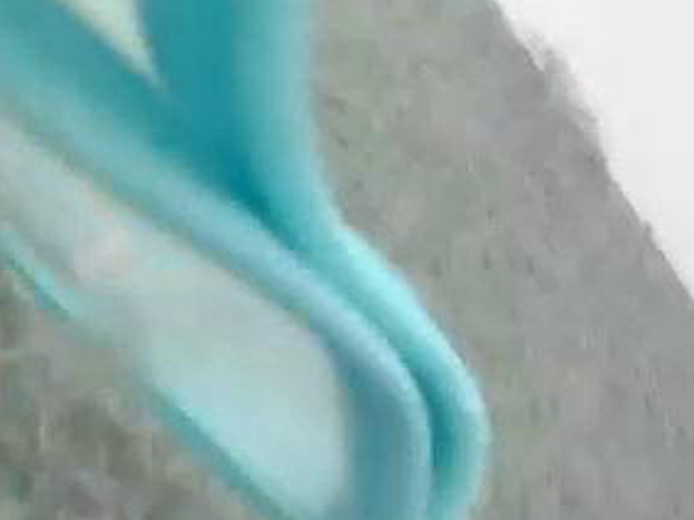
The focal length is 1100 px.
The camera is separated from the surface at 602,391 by 0.449 metres.
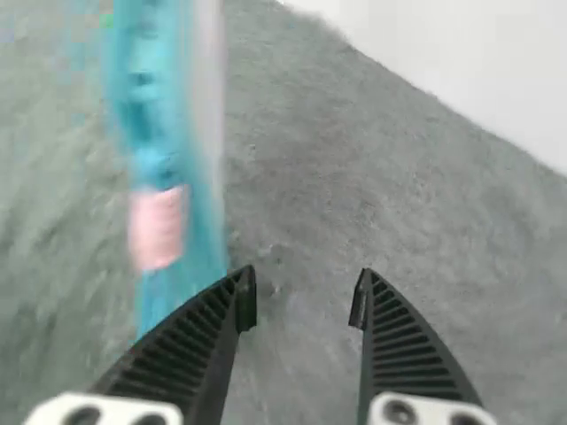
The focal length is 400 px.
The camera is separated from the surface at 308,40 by 0.479 metres.
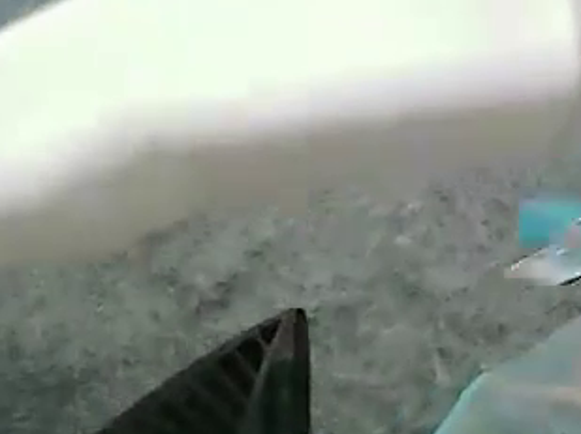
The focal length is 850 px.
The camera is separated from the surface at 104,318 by 0.337 metres.
